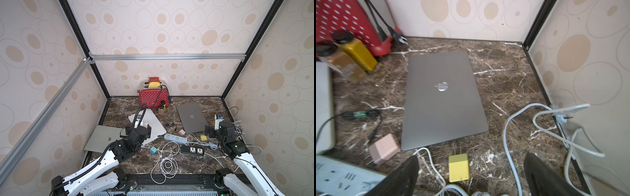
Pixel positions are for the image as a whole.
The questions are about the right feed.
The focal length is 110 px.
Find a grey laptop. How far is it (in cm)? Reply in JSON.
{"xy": [441, 102], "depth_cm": 31.5}
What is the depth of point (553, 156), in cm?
28.0
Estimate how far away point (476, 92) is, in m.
0.34
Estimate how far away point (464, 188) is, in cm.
23.5
